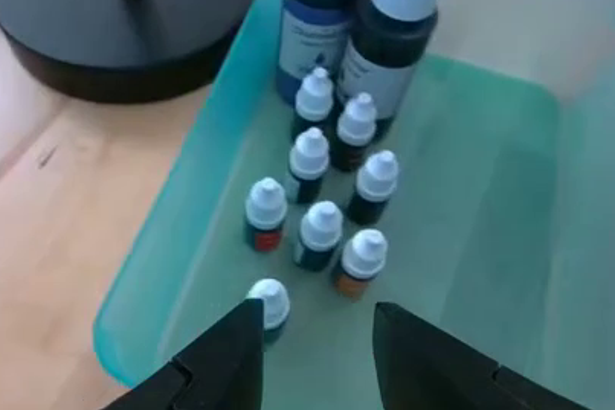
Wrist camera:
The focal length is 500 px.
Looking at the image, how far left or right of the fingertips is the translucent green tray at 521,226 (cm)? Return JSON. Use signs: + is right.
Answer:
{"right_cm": 11.5}
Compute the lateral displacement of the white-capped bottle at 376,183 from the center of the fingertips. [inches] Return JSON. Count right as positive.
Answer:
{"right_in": 1.2}
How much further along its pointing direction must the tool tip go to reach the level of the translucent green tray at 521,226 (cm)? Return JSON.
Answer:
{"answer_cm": 15.0}
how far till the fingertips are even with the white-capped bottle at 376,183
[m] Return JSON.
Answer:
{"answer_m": 0.120}
